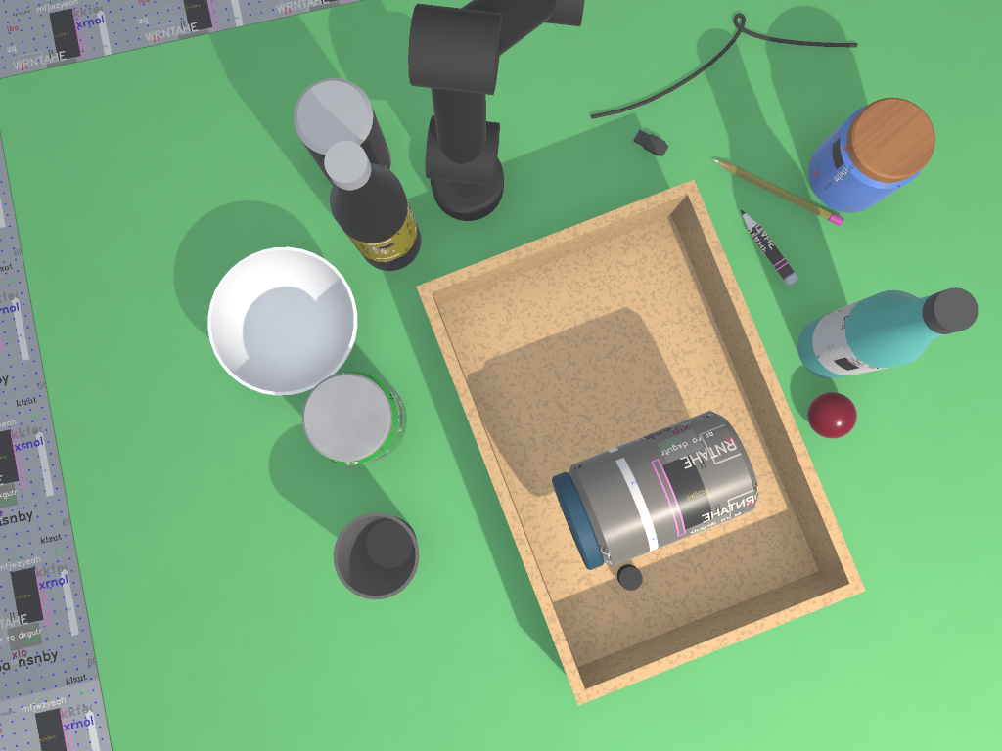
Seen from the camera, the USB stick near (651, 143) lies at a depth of 83 centimeters.
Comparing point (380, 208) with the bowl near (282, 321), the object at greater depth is the bowl near (282, 321).
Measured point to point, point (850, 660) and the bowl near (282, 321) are 62 centimeters apart.
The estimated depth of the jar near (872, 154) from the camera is 73 centimeters.
